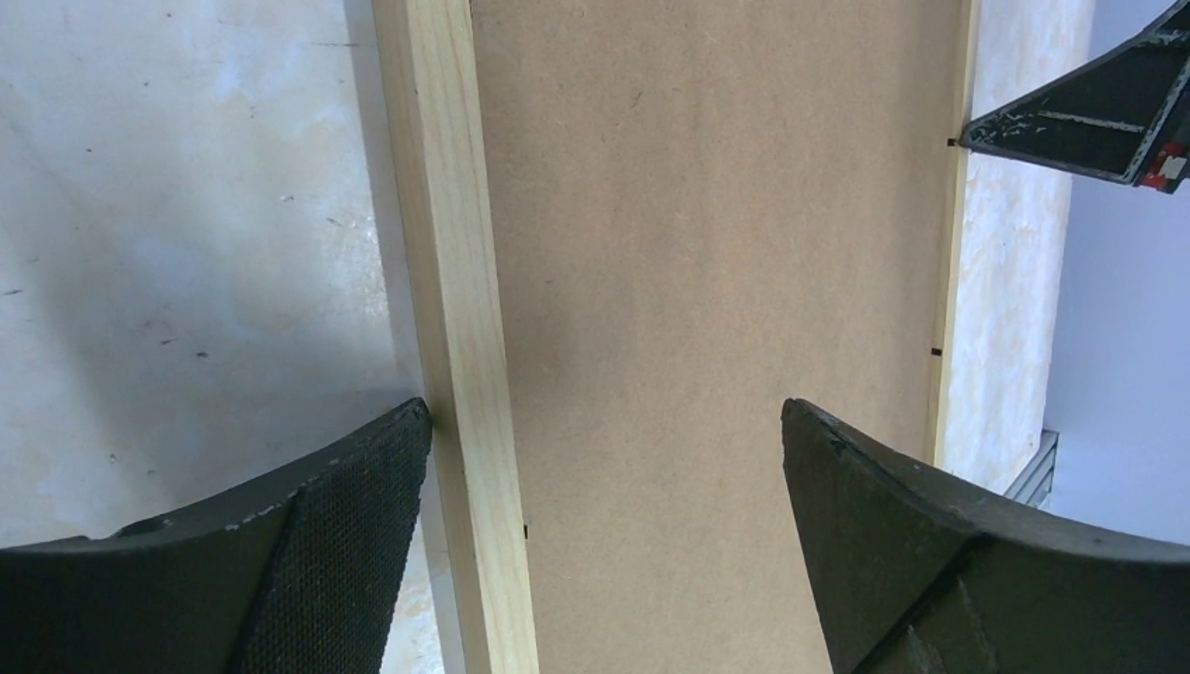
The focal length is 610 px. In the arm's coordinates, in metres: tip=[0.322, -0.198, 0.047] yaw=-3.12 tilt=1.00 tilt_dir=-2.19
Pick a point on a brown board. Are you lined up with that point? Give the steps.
Brown board: at (720, 181)
Where the gripper would land, going straight down: (540, 397)
Error right in the image ≈ 0.074 m
Error up in the image ≈ 0.065 m
Image right, in the arm's axes = (cos(yaw), sin(yaw)) = (cos(-3.12), sin(-3.12)) = (-1.000, -0.022)
Image up, in the arm's axes = (-sin(yaw), cos(yaw)) = (0.022, -1.000)
Move = error right · image right + error up · image up = 0.074 · (-1.000, -0.022) + 0.065 · (0.022, -1.000) = (-0.073, -0.067) m
Target = tip + move = (0.322, -0.198) + (-0.073, -0.067) = (0.249, -0.265) m
Distance to move = √((-0.073)² + (-0.067)²) = 0.099 m
Lined up (within 0.02 m)? 0.099 ≥ 0.02, so no
